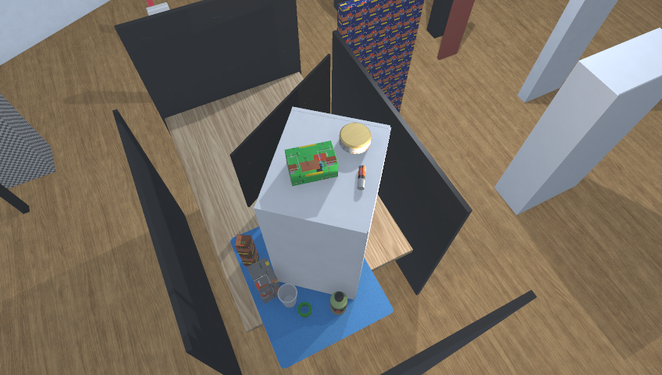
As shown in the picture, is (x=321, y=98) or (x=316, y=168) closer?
(x=316, y=168)

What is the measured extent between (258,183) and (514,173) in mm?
1681

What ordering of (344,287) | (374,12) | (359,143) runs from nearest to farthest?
(359,143), (344,287), (374,12)

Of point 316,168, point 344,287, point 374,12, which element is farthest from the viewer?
point 374,12

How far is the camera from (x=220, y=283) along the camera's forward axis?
2390 millimetres

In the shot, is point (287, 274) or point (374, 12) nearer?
point (287, 274)

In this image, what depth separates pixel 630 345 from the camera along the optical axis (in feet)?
7.322

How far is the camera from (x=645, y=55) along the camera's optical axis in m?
1.824

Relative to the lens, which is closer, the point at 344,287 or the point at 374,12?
the point at 344,287

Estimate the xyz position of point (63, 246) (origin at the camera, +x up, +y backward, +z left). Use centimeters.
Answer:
(-35.1, -249.8, 159.4)

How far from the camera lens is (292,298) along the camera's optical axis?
1484 millimetres

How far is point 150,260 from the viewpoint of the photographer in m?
2.457

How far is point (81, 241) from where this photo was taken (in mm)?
2514

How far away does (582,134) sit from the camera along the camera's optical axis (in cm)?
193.7

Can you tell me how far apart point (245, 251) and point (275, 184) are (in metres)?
0.444

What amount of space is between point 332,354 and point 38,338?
1567 millimetres

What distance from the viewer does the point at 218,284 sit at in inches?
93.91

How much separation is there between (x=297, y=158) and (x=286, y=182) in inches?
2.93

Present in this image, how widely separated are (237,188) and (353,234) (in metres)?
0.825

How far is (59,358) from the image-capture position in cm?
217.9

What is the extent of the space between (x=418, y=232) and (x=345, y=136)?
1011mm

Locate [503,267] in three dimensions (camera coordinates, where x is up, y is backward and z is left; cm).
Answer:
(-46.8, -245.0, -100.7)

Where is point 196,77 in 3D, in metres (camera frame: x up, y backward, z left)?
(0.474, -1.809, 0.581)
